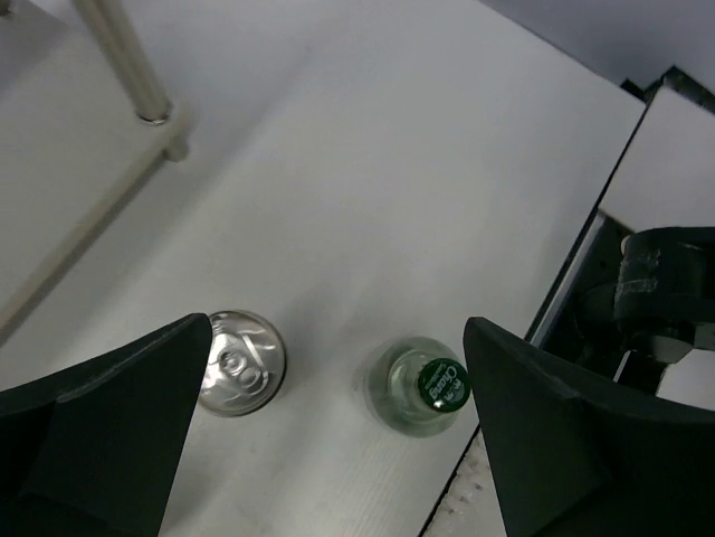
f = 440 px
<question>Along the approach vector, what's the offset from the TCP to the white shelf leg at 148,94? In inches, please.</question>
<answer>8.5 in.</answer>
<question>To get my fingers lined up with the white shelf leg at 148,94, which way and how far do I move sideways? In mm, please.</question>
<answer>It comes to 143 mm left.</answer>
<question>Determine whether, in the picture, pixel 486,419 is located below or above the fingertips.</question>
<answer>Pixel 486,419 appears below the fingertips in the picture.</answer>
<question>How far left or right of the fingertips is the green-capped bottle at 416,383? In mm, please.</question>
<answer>Estimate: 37 mm right.</answer>
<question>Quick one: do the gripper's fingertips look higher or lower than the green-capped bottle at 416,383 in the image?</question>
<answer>The gripper's fingertips are higher in the image.</answer>
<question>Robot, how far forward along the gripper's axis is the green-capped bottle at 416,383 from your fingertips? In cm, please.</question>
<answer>1.6 cm ahead.</answer>
